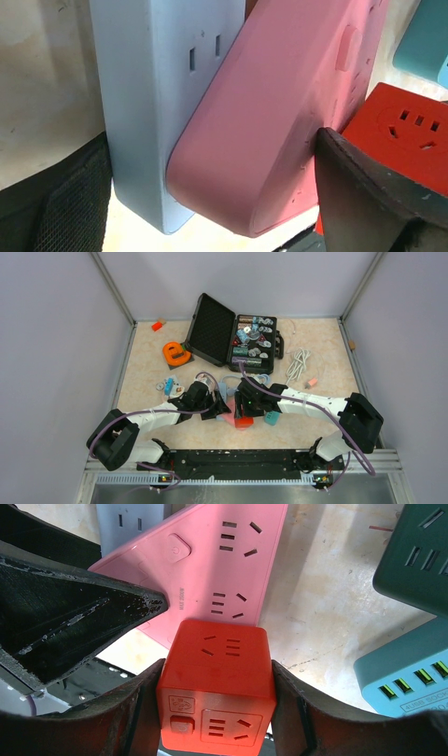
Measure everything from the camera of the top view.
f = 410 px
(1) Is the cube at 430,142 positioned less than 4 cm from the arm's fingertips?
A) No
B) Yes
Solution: A
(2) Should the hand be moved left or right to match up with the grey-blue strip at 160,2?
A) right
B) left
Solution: B
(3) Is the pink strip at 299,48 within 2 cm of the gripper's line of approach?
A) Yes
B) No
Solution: B
